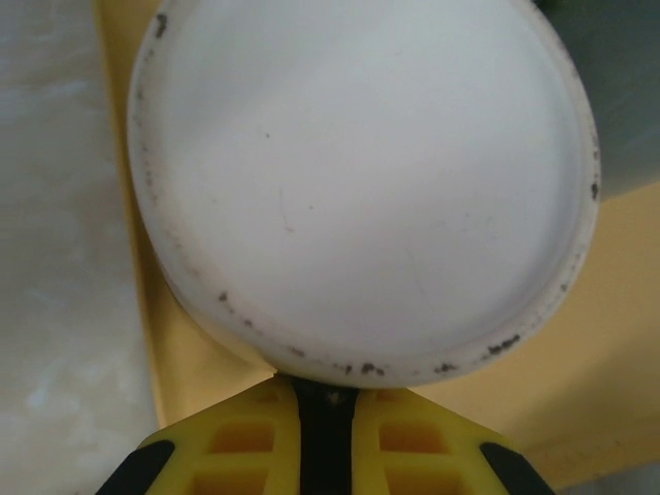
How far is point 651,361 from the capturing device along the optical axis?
17.8cm

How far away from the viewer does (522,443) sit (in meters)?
0.167

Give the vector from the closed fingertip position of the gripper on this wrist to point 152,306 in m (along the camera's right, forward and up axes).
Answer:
(-0.065, 0.057, 0.013)

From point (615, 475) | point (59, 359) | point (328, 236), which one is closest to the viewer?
point (328, 236)

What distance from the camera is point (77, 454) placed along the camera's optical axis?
0.488ft

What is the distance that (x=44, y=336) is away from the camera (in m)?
0.151

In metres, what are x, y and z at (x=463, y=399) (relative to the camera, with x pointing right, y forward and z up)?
(0.058, 0.166, -0.061)

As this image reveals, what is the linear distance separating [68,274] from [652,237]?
0.822 ft

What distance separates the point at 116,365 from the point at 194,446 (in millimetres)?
108

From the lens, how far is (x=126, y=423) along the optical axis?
0.152 meters

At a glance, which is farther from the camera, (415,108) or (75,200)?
(75,200)

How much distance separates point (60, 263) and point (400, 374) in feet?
0.492

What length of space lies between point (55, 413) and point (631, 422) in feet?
0.771

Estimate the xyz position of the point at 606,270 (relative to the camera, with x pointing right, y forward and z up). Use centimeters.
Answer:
(12.7, 17.9, -0.9)

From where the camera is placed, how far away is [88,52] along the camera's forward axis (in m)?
0.163

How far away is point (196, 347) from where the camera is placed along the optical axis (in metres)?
0.154

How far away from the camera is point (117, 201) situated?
159mm

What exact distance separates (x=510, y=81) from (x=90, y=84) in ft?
0.540

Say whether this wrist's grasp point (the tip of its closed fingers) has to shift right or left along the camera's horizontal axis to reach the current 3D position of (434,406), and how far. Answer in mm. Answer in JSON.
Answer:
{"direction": "right", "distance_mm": 20}

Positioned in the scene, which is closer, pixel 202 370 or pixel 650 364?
pixel 202 370

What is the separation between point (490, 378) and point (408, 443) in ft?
0.368

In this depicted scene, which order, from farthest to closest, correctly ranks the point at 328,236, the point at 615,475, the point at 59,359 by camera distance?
the point at 615,475, the point at 59,359, the point at 328,236

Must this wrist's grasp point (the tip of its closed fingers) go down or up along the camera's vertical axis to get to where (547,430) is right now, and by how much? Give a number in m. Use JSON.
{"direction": "down", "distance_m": 0.041}

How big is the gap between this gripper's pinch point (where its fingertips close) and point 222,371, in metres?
0.073

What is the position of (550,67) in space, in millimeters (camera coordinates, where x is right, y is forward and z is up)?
(34, 60, 28)

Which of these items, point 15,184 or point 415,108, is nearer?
point 415,108

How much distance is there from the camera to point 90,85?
0.162 m
